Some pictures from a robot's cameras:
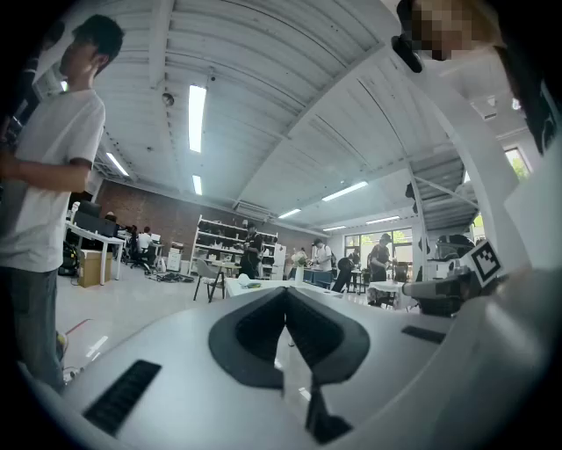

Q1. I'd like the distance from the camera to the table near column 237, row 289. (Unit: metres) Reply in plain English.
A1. The table near column 237, row 289 sits 0.79m from the camera.

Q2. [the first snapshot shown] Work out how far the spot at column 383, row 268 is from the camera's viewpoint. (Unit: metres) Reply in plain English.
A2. Seen from the camera, the spot at column 383, row 268 lies at a depth of 2.18m.

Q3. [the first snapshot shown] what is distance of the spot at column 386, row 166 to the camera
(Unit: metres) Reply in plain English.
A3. Seen from the camera, the spot at column 386, row 166 lies at a depth of 2.15m.

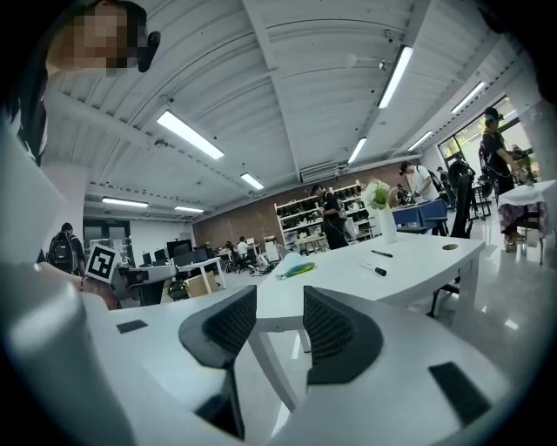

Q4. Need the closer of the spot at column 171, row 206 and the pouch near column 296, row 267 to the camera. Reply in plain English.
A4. Of the pouch near column 296, row 267 and the spot at column 171, row 206, the one nearer the lens is the pouch near column 296, row 267.

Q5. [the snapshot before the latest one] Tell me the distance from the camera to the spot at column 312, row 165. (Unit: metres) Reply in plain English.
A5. In camera coordinates, the spot at column 312, row 165 has a depth of 2.60m.

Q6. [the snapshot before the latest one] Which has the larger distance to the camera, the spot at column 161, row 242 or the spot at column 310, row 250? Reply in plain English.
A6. From the camera's viewpoint, the farther of the spot at column 161, row 242 and the spot at column 310, row 250 is the spot at column 310, row 250.

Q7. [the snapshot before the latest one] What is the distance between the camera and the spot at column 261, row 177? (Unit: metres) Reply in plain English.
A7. The spot at column 261, row 177 appears at a camera distance of 3.21m.

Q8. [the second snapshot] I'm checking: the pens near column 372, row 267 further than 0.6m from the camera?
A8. nope

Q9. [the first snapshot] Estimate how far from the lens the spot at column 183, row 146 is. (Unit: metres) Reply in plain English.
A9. The spot at column 183, row 146 has a depth from the camera of 2.16m.

